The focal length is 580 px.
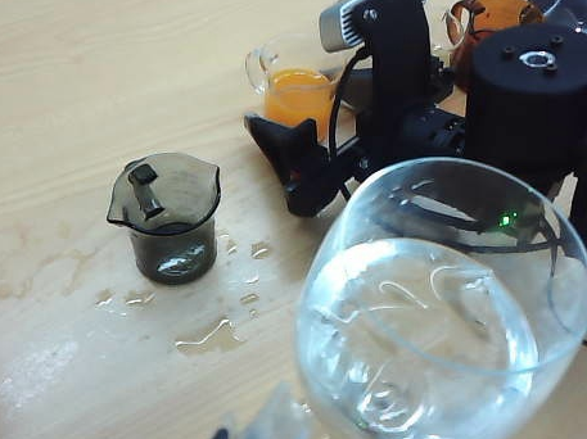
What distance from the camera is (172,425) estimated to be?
308 mm

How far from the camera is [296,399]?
12.57 inches

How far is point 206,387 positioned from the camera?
12.63 inches

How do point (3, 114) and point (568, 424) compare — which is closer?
point (568, 424)

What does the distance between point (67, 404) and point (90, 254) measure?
0.094 meters

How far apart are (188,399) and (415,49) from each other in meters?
0.236

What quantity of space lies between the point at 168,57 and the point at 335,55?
0.460ft

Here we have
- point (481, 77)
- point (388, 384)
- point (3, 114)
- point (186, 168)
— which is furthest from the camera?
point (3, 114)

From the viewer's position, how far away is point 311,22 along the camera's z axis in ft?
1.722

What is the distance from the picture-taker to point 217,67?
0.479 metres

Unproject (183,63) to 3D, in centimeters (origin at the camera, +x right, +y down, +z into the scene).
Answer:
(-9.1, -12.8, 47.8)

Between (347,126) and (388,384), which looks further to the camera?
(347,126)

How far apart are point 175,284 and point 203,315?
0.027 metres

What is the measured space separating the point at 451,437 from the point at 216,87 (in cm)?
36.1

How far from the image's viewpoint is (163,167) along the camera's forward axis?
344mm

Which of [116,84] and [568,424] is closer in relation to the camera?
[568,424]

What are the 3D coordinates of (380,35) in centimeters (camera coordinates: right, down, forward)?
(4.8, -10.2, 32.3)

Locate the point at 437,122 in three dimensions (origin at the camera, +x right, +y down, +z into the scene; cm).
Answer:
(8.3, -5.6, 33.8)

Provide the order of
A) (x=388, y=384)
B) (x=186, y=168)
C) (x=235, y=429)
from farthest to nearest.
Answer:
(x=186, y=168) → (x=235, y=429) → (x=388, y=384)

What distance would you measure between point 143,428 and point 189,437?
0.025 metres

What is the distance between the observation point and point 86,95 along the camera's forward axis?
44.7cm

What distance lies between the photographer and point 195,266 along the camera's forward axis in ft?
1.150

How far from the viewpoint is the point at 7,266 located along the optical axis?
1.166 ft
